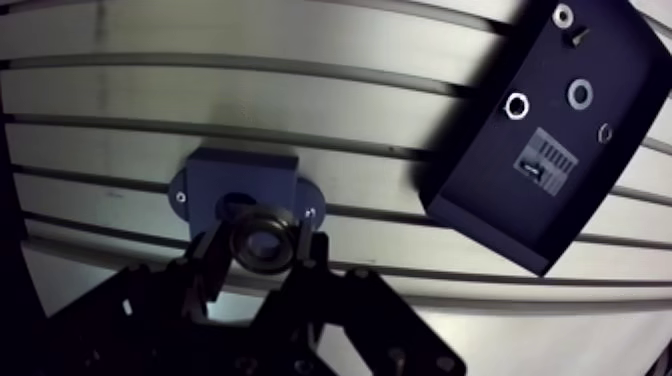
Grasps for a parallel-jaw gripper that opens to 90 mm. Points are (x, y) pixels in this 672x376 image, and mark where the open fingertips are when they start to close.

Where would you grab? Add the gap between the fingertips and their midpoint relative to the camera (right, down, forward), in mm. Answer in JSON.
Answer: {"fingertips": [[565, 10], [583, 66]], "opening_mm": 42, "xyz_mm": [171, -113, 213]}

